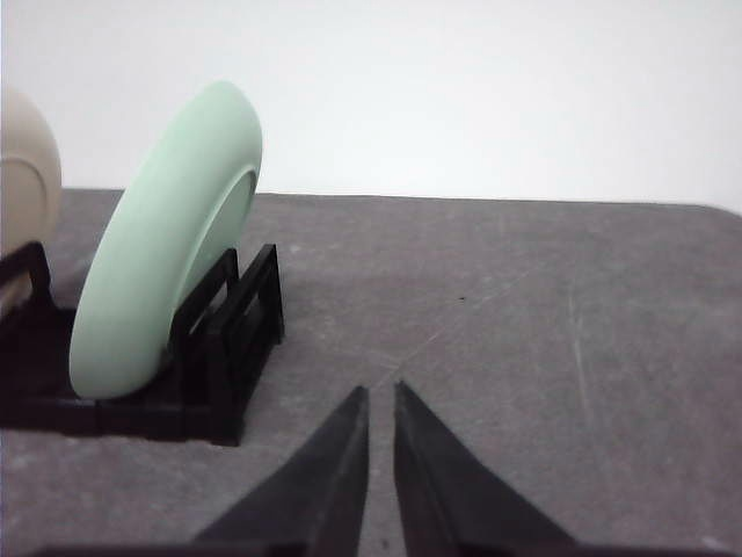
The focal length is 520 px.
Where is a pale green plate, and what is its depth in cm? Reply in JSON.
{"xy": [164, 257], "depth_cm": 23.7}
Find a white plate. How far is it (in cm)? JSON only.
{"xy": [26, 174], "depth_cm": 33.9}
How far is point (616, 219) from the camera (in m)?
0.654
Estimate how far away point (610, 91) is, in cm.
65.8
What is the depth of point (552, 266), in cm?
52.8
